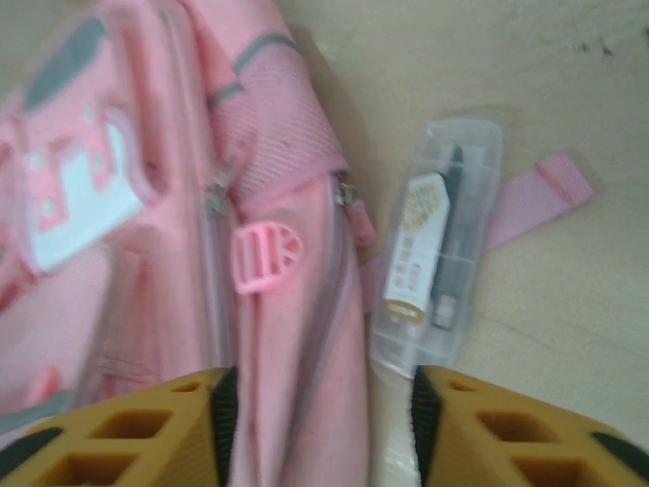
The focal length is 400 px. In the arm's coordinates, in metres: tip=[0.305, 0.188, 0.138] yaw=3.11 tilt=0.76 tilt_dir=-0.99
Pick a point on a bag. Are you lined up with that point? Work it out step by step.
Bag: pixel (129, 169)
Spot straight below the gripper: (443, 337)
Error right in the image ≈ -0.144 m
Error up in the image ≈ 0.088 m
Image right, in the arm's axes = (cos(yaw), sin(yaw)) = (cos(3.11), sin(3.11)) = (-1.000, 0.032)
Image up, in the arm's axes = (-sin(yaw), cos(yaw)) = (-0.032, -1.000)
Move = error right * image right + error up * image up = -0.144 * (-1.000, 0.032) + 0.088 * (-0.032, -1.000) = (0.141, -0.093) m
New position = tip + move = (0.305, 0.188) + (0.141, -0.093) = (0.446, 0.095) m
Distance to move = sqrt(0.141^2 + (-0.093)^2) = 0.169 m
Lined up (within 0.02 m)? 0.169 >= 0.02, so no
